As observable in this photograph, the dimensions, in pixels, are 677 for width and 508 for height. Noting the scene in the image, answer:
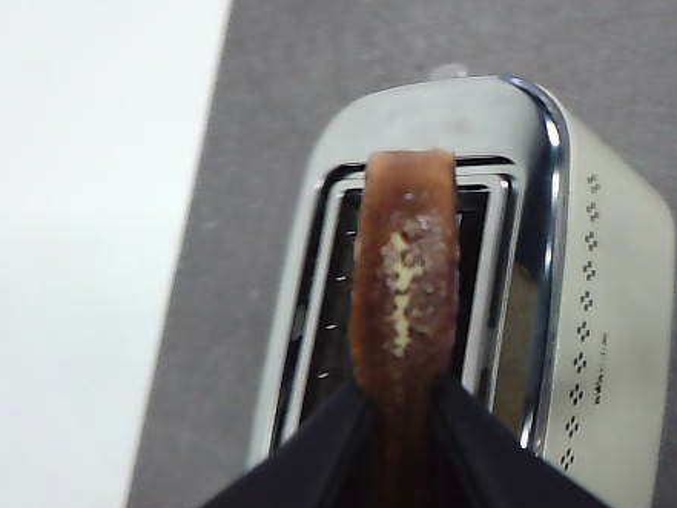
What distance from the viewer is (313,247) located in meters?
0.371

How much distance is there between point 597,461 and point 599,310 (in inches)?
2.72

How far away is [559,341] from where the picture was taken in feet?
0.913

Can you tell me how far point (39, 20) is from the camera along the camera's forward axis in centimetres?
65.8

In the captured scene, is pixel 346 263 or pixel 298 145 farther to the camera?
pixel 298 145

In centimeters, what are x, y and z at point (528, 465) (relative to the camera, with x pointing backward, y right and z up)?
(-8.9, 2.5, -2.8)

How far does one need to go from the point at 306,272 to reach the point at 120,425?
0.438 meters

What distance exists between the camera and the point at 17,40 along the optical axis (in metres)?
0.644

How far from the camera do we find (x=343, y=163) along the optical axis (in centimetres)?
36.7

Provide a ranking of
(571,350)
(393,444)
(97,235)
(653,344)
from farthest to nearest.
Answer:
(97,235) > (653,344) > (571,350) > (393,444)

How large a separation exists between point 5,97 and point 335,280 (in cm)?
42.3

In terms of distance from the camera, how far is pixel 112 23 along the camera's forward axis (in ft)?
2.328

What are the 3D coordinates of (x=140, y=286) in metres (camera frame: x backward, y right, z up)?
(-0.738, -0.201, -0.033)

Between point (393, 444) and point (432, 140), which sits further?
point (432, 140)

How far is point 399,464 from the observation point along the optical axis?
112 millimetres

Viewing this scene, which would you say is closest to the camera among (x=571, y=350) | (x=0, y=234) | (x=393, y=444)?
(x=393, y=444)

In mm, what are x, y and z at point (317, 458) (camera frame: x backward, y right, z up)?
(-94, -3, -27)

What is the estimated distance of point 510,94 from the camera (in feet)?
1.011

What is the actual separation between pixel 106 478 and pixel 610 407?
0.551 meters

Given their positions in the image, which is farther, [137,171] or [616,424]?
[137,171]

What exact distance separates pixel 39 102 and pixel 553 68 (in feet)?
1.493

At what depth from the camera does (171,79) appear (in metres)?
0.758

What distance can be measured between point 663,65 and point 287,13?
0.411 meters
